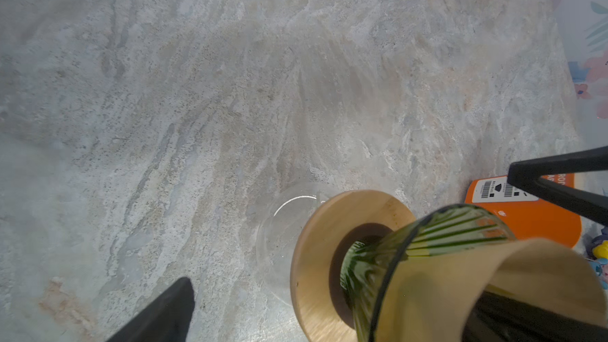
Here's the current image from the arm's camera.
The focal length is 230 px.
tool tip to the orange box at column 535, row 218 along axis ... 6.1 inches
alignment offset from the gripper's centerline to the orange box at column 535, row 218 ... right 11.1 inches, down 4.0 inches
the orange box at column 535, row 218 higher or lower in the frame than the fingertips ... higher
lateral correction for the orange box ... right 11.1 inches
